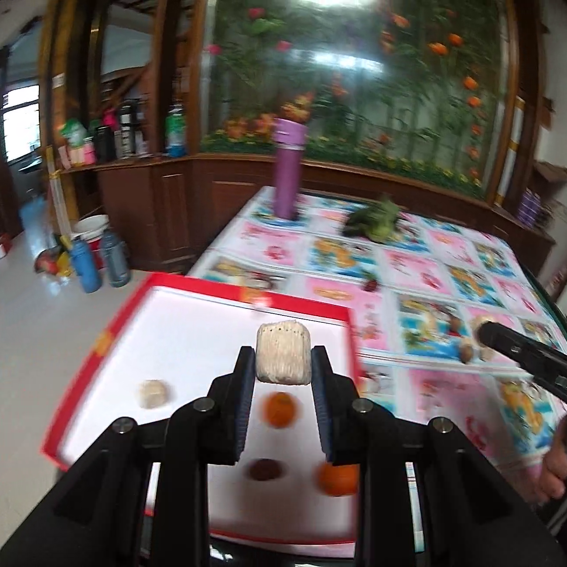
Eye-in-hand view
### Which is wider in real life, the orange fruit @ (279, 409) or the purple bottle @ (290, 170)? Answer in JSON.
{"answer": "purple bottle"}

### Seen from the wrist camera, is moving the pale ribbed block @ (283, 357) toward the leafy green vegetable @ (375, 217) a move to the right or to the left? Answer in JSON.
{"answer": "right"}

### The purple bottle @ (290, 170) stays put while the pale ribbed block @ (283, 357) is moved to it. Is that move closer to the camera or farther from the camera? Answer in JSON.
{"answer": "farther"}

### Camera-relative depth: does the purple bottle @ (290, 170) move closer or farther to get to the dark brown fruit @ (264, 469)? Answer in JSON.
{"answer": "closer"}

